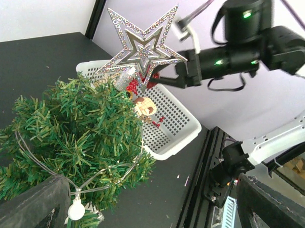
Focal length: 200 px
### The white bulb at (75, 210) is how far from the camera?
(1) 18.5cm (2) 8.9cm
1

### Estimate the camera's range to the silver star topper at (141, 45).
(1) 17.7cm (2) 10.2cm (3) 30.7cm
1

### Estimate the distance between the camera and point (33, 126).
(1) 37.4cm (2) 20.8cm
2

### How much farther into the scene does point (191, 112) lie than point (15, 171)?
(1) 718.4cm (2) 154.6cm (3) 333.3cm (4) 71.7cm
4

### How far off is point (37, 115) from whoever took this picture?
(1) 12.4cm (2) 20.8cm
2

